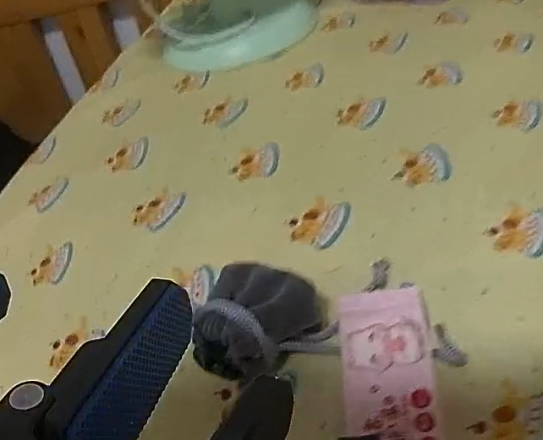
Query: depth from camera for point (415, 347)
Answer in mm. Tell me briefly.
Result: The camera is 220 millimetres from point (415, 347).
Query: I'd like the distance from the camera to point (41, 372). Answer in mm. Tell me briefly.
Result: 280 millimetres or so.
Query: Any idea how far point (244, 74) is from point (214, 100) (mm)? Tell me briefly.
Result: The distance is about 46 millimetres.
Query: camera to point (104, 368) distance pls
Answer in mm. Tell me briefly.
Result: Point (104, 368) sits about 91 millimetres away.
